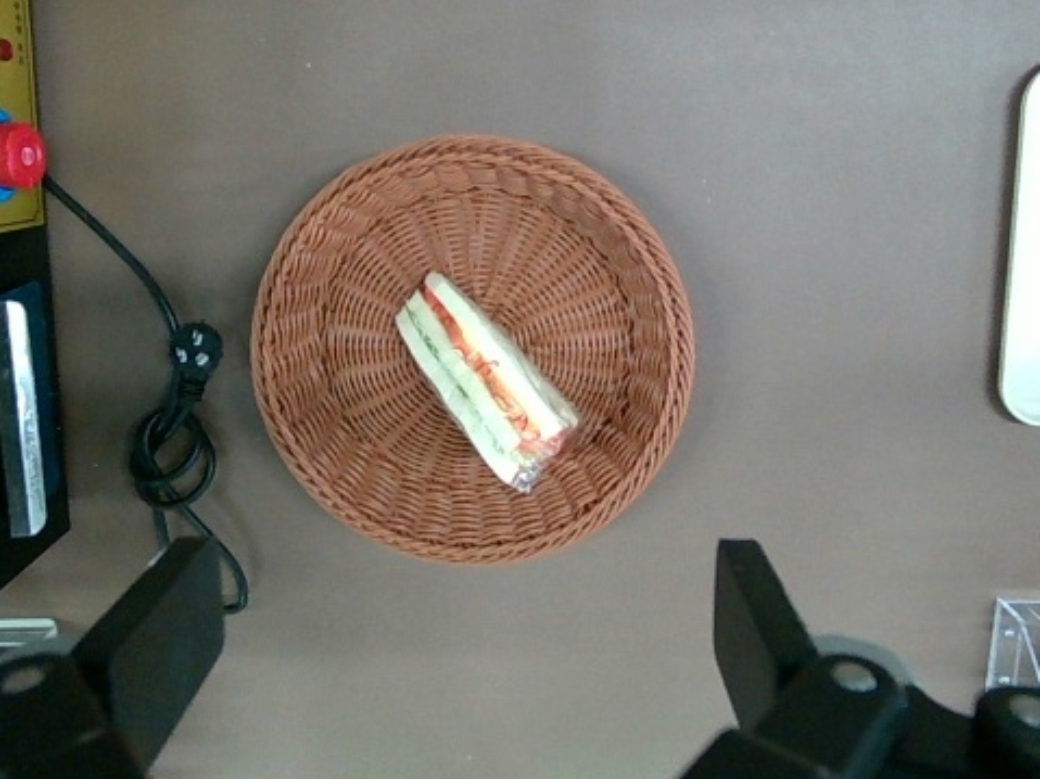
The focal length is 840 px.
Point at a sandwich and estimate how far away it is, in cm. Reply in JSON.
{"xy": [483, 380], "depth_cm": 52.1}
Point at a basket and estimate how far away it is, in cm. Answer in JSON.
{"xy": [326, 398], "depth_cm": 59.9}
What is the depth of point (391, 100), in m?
0.58
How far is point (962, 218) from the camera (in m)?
0.60
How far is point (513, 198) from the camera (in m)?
0.58
